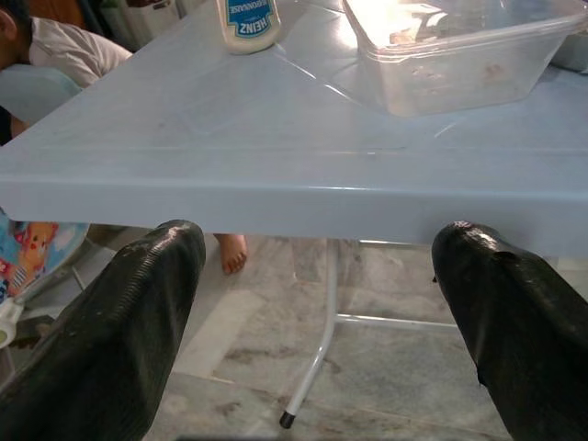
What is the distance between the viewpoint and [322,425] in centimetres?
79.6

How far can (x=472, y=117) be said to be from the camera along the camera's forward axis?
235 millimetres

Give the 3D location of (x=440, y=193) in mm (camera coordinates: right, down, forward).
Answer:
(75, -15, 192)

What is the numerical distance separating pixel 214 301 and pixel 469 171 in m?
0.929

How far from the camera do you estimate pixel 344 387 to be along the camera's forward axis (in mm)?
841

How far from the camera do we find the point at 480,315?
7.8cm

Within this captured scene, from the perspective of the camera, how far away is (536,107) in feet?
0.760

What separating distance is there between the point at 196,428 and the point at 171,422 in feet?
0.202

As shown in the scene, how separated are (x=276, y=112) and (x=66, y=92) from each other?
78.7 centimetres

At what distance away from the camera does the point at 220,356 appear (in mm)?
923

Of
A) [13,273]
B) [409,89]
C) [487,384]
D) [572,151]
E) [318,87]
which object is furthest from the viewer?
[13,273]

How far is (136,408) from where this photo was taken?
0.065 m

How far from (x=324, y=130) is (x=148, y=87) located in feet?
0.679

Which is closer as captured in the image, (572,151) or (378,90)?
(572,151)

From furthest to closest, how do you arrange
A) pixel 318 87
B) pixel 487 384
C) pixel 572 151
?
pixel 318 87 → pixel 572 151 → pixel 487 384

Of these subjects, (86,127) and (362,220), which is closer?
(362,220)

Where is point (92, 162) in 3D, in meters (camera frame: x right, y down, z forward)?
(-0.145, -0.043, 0.266)

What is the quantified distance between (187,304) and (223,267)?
3.396 feet

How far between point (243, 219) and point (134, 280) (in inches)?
6.80

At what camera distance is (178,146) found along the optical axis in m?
0.262

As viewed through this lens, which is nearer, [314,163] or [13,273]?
[314,163]

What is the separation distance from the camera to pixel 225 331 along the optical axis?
968 millimetres

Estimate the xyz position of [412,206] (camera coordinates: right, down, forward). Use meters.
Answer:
(0.063, -0.009, 0.201)
